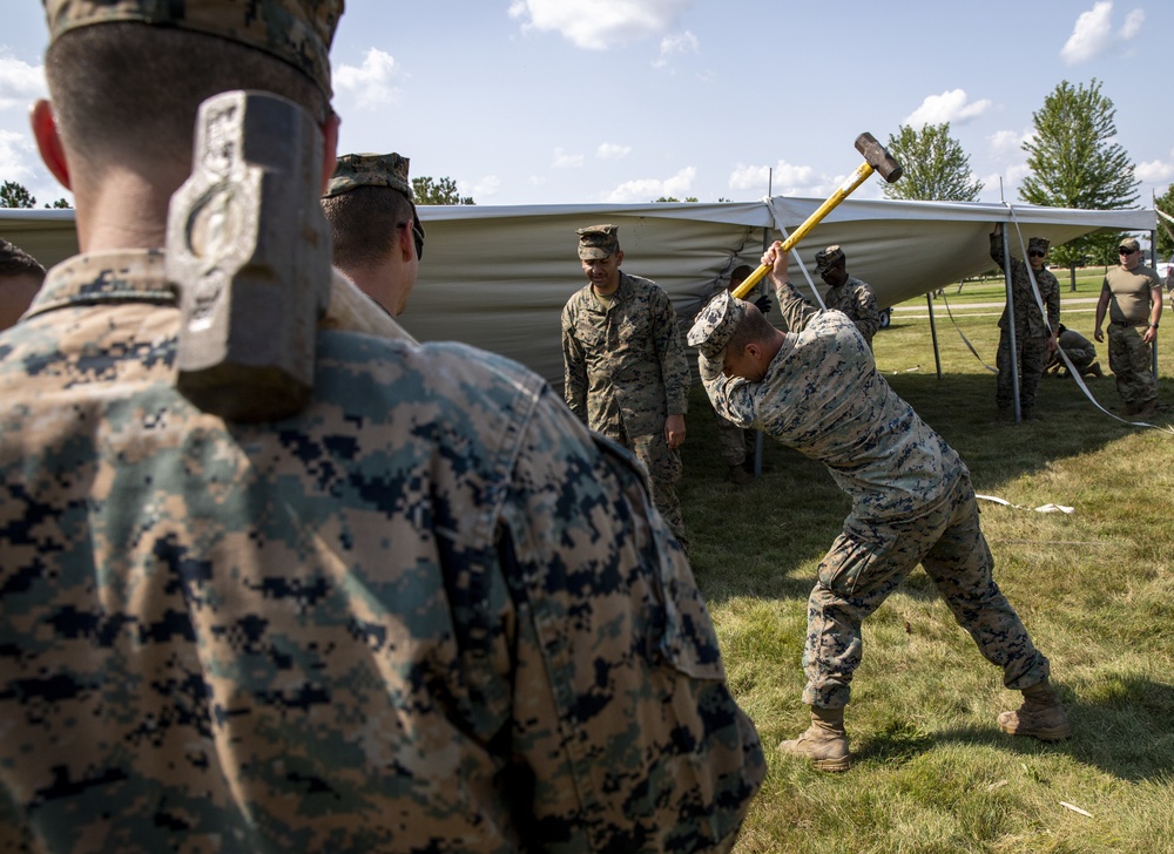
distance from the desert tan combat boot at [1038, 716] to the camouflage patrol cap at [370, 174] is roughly 340.8 cm
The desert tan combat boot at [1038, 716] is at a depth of 461.4 cm.
